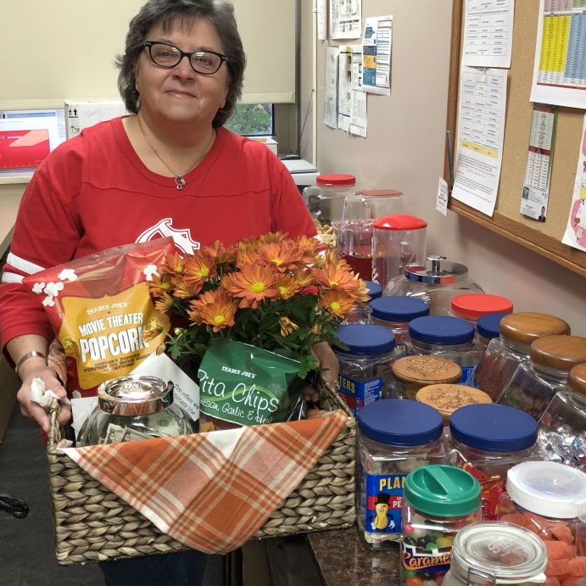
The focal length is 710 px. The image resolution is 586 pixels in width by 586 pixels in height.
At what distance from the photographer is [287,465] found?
936 mm

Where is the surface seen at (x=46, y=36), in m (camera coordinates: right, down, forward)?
(-1.16, -1.20, 3.27)

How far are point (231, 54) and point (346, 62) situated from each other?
4.19 feet

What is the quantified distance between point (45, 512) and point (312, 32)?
2.34 meters

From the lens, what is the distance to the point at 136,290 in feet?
3.61

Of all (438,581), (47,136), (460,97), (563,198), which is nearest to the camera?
(438,581)

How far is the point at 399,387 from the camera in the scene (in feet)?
4.05

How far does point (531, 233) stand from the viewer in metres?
1.40

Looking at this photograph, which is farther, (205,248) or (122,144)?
(122,144)

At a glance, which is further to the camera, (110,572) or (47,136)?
(47,136)

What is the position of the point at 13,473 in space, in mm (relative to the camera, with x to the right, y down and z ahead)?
(-1096, 707, 2754)

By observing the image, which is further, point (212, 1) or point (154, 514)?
point (212, 1)

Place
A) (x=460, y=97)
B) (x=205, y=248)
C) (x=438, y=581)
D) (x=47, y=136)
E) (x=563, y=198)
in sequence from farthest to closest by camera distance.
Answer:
(x=47, y=136), (x=460, y=97), (x=563, y=198), (x=205, y=248), (x=438, y=581)

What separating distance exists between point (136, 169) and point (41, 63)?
2238 millimetres

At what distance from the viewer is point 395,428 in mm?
982

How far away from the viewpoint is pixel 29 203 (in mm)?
1386

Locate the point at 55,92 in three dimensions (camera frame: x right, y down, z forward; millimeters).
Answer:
(-1144, -964, 3362)

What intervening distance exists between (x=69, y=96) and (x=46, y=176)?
2.20m

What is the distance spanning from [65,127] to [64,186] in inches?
84.1

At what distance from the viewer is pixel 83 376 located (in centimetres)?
109

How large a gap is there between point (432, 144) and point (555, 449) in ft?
3.60

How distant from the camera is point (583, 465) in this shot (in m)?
1.00

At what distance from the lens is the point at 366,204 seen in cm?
220
